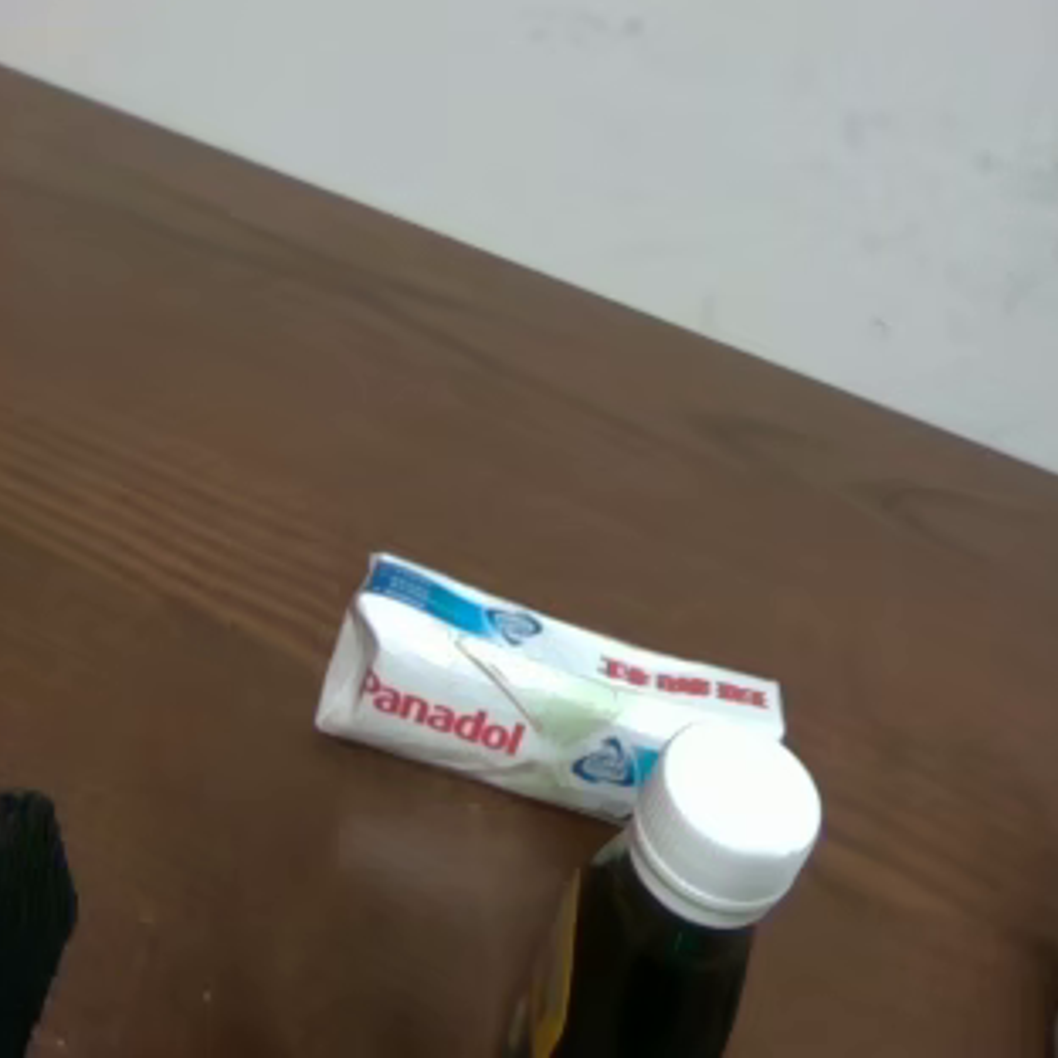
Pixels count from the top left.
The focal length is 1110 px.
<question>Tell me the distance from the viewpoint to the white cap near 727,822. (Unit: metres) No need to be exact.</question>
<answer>The camera is 0.18 m from the white cap near 727,822.</answer>
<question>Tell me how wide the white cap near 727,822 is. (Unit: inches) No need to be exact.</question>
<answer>It measures about 1 in.</answer>
